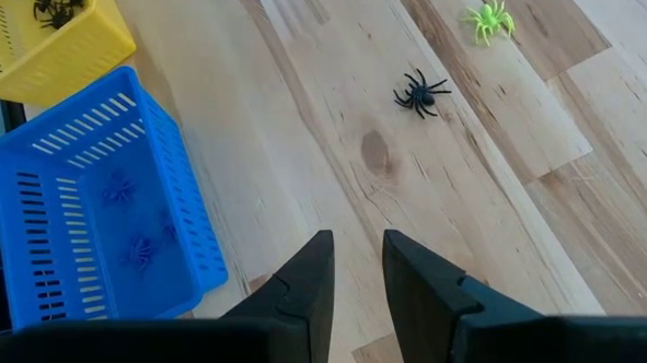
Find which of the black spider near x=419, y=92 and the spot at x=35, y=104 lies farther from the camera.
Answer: The spot at x=35, y=104
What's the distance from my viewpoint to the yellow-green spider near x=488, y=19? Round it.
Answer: 23 centimetres
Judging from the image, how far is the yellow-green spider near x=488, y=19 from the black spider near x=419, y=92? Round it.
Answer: 7 centimetres
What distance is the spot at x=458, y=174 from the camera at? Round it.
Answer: 21 centimetres
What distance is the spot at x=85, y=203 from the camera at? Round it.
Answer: 27 centimetres
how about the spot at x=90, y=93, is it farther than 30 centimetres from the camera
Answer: No
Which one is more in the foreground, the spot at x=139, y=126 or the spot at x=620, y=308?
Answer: The spot at x=620, y=308
